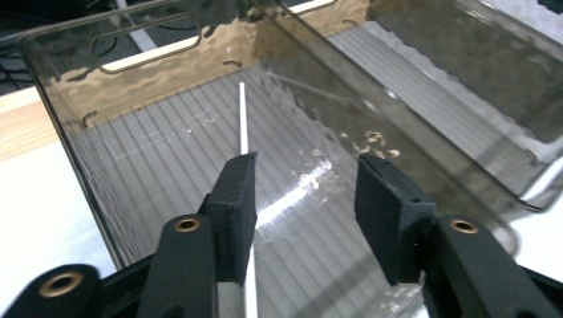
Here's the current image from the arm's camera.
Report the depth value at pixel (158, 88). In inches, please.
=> 10.2 inches
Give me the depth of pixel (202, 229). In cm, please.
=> 6.7 centimetres
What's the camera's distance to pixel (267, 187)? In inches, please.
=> 8.7 inches
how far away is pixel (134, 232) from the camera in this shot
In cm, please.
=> 19.6 centimetres
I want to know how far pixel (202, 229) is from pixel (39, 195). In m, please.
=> 0.206 metres
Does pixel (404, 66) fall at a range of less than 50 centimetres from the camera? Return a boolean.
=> true
